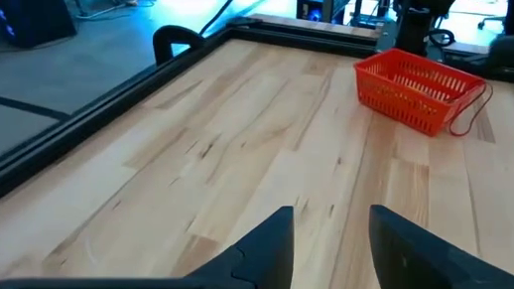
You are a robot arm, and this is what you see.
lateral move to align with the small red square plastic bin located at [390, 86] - Right 10.1 cm
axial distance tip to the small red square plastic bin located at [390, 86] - 34.1 cm
